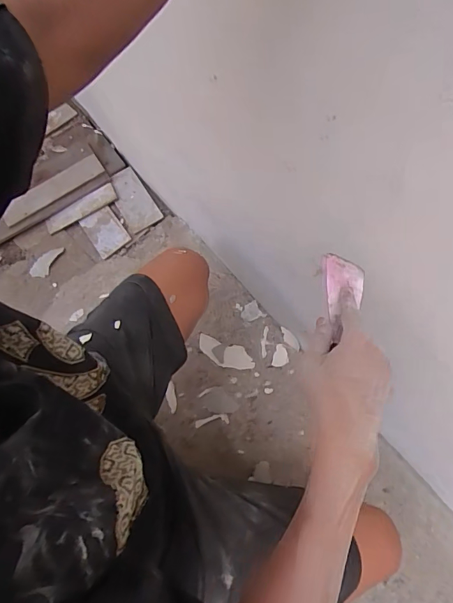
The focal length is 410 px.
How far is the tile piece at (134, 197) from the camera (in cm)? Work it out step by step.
Edge pixels: (117, 173), (149, 227)
Real size ≈ 15.9 cm
Size in pixels = √((149 - 117)² + (227 - 173)²) = 63 px
Distance from the camera = focal length × real size / size in pixels = 410 × 15.9 / 63 = 103.5 cm
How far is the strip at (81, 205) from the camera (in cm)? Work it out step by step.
Edge pixels: (47, 229), (115, 190)
Real size ≈ 19.9 cm
Size in pixels = √((115 - 47)² + (229 - 190)²) = 78 px
Distance from the camera = focal length × real size / size in pixels = 410 × 19.9 / 78 = 104.6 cm
